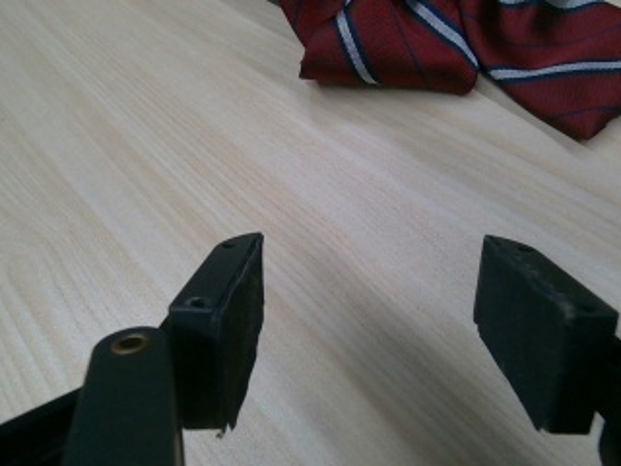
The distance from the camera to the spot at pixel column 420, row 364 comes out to 12.4 cm.
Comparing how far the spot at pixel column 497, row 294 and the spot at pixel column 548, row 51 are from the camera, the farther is the spot at pixel column 548, row 51.
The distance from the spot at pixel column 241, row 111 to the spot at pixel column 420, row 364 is 12.1 cm.
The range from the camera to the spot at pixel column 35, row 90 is 21.0 cm.
